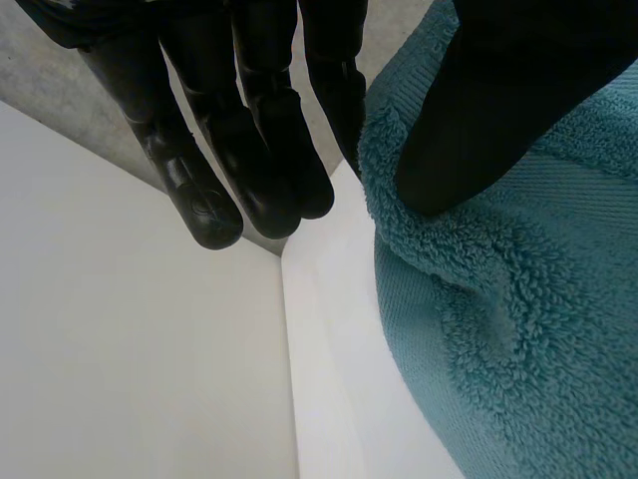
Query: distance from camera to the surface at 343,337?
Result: Around 34 cm
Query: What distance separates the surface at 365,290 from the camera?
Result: Around 35 cm
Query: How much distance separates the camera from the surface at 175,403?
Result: Around 30 cm
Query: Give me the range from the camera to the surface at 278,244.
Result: Around 62 cm
